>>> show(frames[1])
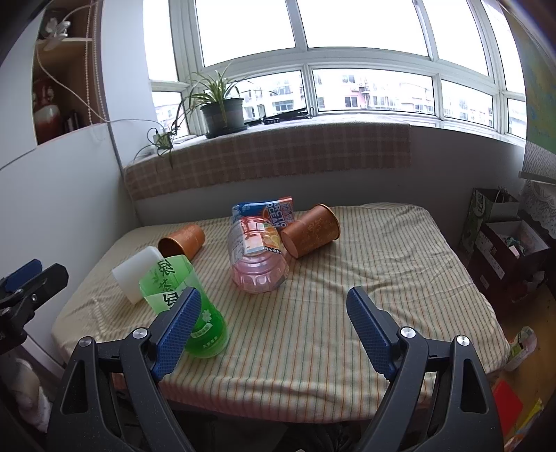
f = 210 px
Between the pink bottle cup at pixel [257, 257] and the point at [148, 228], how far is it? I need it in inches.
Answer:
18.7
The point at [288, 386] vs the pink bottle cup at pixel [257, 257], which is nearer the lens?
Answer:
point at [288, 386]
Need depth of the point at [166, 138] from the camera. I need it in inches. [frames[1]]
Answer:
20.9
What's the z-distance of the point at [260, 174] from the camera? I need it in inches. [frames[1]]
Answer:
22.6
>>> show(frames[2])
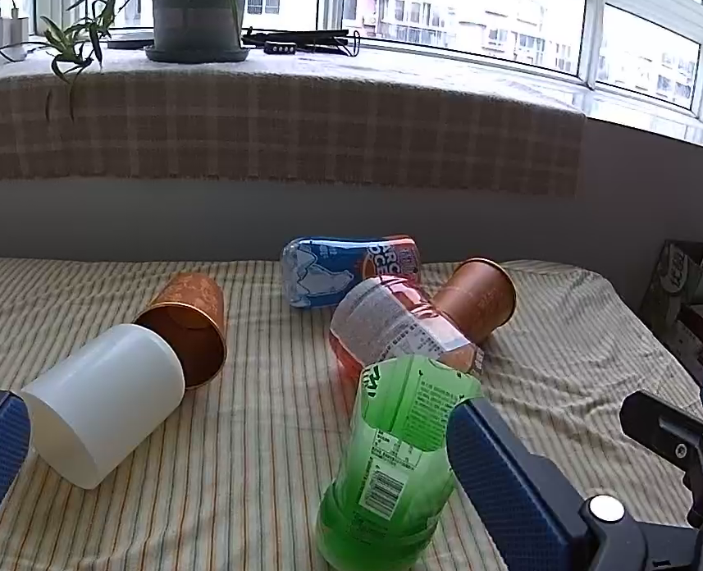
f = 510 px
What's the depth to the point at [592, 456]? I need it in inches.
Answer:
13.9
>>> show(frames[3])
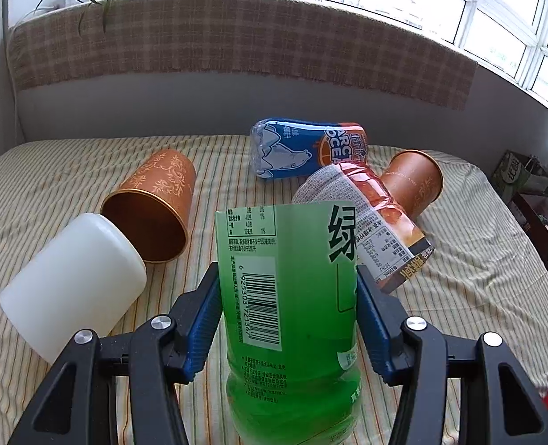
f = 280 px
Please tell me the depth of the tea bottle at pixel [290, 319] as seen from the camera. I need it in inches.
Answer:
3.6
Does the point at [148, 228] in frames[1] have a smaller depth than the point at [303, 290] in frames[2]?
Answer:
no
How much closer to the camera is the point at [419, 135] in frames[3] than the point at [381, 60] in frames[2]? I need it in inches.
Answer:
15.6
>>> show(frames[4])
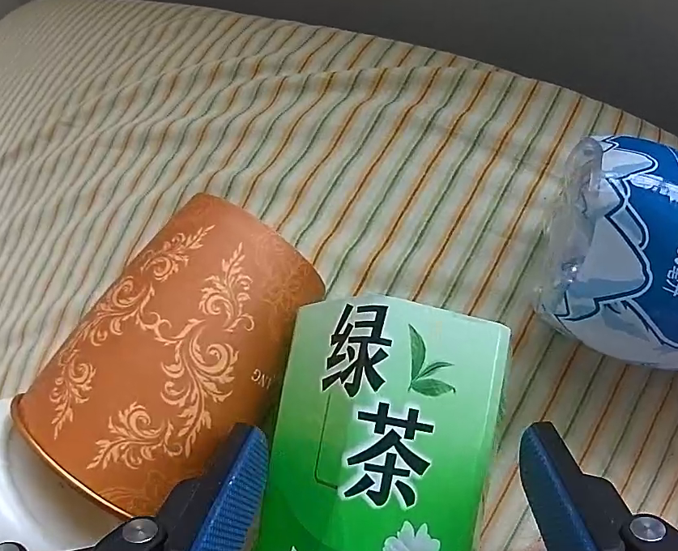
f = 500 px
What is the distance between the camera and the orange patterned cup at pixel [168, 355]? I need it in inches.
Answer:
4.6
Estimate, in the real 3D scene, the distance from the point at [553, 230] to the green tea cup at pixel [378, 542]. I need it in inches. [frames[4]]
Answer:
3.7
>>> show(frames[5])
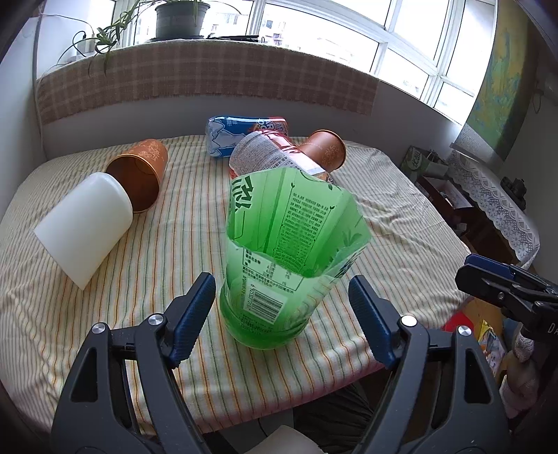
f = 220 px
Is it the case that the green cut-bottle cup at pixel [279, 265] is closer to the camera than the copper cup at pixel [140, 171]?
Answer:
yes
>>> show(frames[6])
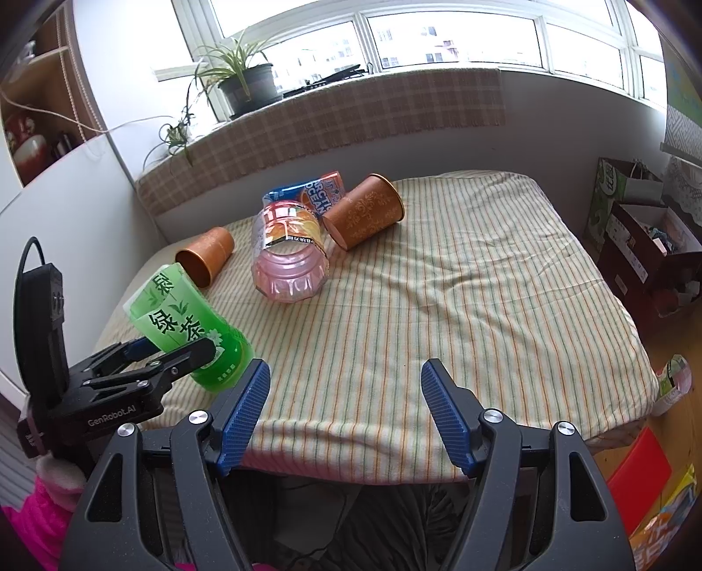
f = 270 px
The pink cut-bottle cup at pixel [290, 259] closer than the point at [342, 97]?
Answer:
yes
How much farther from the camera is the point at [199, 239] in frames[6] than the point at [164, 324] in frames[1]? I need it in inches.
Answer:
10.9
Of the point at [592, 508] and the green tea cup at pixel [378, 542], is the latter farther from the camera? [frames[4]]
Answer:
yes
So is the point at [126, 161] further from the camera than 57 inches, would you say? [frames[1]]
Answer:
no
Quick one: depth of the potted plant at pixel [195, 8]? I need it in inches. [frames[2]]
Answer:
22.0
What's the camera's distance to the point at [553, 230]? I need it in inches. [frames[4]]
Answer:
5.1
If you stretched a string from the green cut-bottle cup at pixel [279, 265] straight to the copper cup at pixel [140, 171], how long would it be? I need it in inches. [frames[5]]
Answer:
10.9
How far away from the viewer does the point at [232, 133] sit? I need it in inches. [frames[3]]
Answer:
17.9
